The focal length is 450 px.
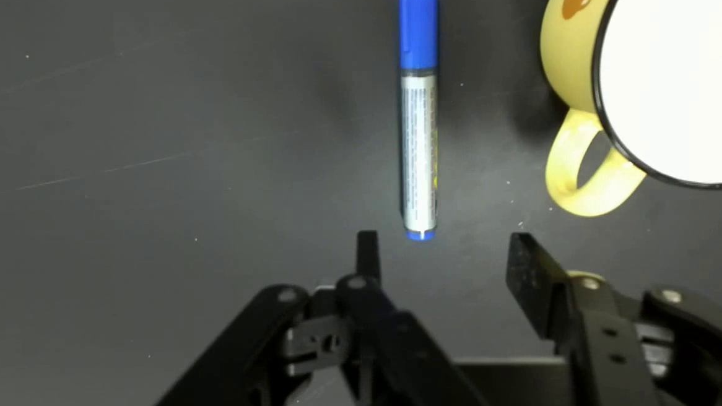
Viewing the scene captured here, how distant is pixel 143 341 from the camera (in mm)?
323

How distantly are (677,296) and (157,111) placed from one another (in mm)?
245

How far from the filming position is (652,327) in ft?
0.37

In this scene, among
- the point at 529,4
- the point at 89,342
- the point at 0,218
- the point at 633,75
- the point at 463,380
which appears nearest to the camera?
the point at 463,380

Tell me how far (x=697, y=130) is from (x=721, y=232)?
0.15 m

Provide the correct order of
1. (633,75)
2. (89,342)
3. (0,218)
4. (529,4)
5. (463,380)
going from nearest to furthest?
(463,380) → (633,75) → (529,4) → (0,218) → (89,342)

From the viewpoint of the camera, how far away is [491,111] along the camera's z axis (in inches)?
9.29

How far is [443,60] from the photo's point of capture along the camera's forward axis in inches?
8.95

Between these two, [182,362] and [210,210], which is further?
[182,362]

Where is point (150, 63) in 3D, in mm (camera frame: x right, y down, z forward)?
(-109, -73, 238)

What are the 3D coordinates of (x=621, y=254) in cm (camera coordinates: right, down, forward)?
(15.4, 3.1, 26.7)

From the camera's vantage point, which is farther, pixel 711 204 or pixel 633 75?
pixel 711 204

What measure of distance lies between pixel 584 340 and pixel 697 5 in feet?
0.37

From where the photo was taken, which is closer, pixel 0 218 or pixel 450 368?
pixel 450 368

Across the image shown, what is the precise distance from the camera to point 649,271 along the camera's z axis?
271mm

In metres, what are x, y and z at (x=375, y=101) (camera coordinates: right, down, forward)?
(0.008, -0.053, 0.238)

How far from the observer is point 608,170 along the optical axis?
17.0cm

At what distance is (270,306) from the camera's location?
0.366 ft

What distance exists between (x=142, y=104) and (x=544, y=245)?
24.1 centimetres

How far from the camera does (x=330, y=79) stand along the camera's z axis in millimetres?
235

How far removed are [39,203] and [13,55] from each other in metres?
0.09

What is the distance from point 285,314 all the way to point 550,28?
0.573ft

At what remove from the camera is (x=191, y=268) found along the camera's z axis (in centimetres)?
29.2
